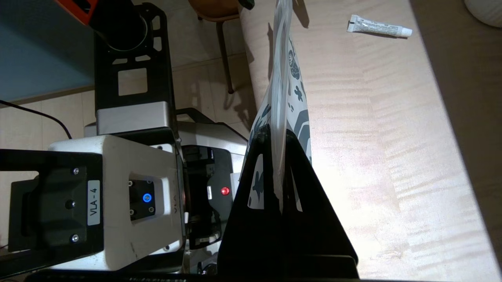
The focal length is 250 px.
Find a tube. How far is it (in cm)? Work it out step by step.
Position in the image: (378, 29)
Opposite edges: (348, 23), (412, 30)
Size in the image = √((412 − 348)² + (30 − 23)²) = 64 px
Actual size ≈ 7.6 cm
Distance = focal length × actual size ÷ size in the image = 250 × 7.6 ÷ 64 = 29.7 cm
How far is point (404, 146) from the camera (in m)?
0.291
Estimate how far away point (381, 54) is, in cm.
31.2
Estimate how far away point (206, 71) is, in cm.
115.6
